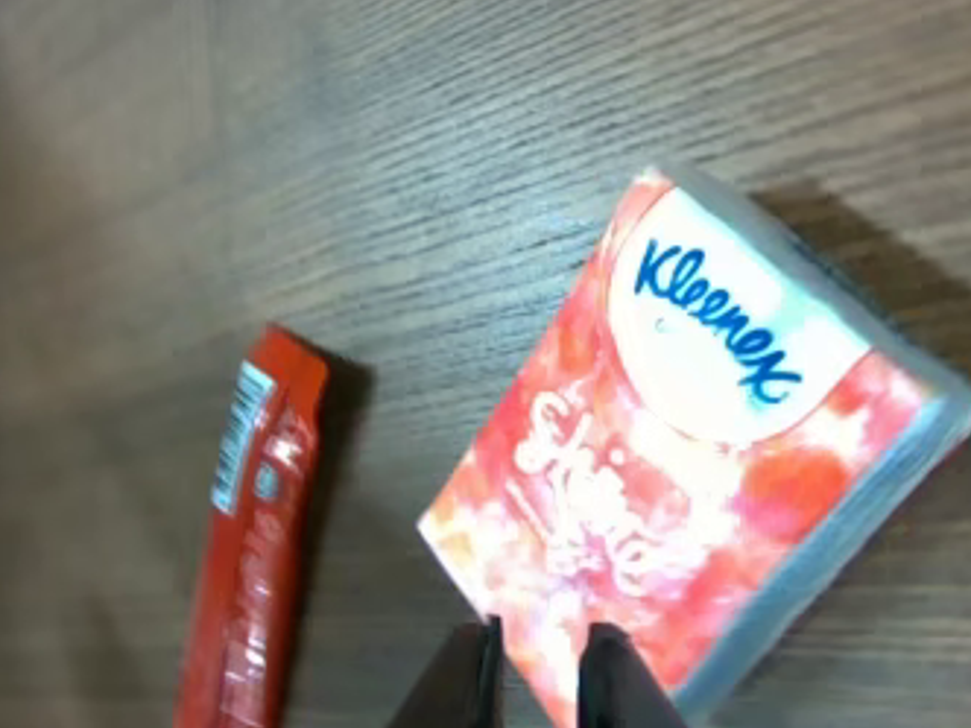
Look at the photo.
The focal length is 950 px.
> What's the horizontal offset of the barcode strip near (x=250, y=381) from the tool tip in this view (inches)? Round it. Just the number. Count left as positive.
3
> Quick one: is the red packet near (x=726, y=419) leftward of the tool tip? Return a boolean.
False
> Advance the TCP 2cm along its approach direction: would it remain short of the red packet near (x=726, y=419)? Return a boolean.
True
